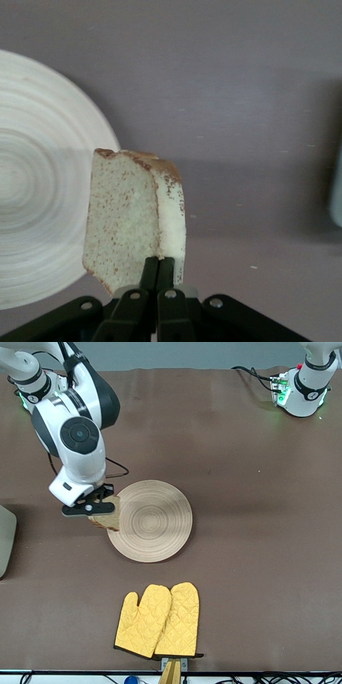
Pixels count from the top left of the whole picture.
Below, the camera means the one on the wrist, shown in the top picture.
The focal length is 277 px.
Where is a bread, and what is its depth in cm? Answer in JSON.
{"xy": [130, 214], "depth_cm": 17.0}
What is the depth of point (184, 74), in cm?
37.2
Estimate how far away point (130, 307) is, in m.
0.108
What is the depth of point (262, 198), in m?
0.432
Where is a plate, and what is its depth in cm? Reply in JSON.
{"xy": [5, 178], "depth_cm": 32.2}
